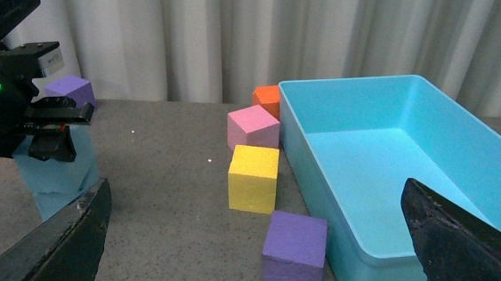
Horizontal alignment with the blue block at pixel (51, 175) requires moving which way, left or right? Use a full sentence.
To grasp the blue block at pixel (51, 175), the jaws have to slide left.
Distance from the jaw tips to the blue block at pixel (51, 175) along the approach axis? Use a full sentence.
Along the gripper's pointing direction, the blue block at pixel (51, 175) lies ahead of the fingertips by 0.221 m.
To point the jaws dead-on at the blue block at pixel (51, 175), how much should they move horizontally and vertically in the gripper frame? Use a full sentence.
The alignment correction needed for the blue block at pixel (51, 175) in the gripper frame is 0.194 m to the left and 0.188 m down.
